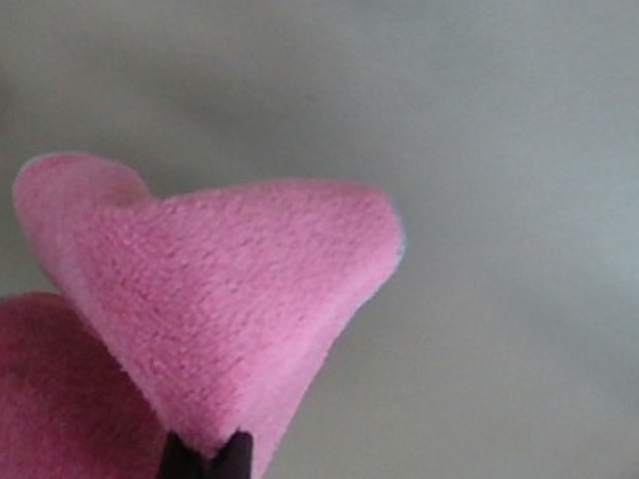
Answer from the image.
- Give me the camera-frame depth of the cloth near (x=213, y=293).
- The camera is 14.9 centimeters from the cloth near (x=213, y=293).
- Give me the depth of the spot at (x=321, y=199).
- The camera is 16.6 centimeters from the spot at (x=321, y=199).
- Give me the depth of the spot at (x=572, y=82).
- The camera is 53.4 centimeters from the spot at (x=572, y=82).
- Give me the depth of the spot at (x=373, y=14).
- The camera is 44.9 centimeters from the spot at (x=373, y=14).
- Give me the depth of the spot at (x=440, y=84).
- The camera is 49.2 centimeters from the spot at (x=440, y=84).
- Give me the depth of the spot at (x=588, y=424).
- The camera is 75.6 centimeters from the spot at (x=588, y=424).
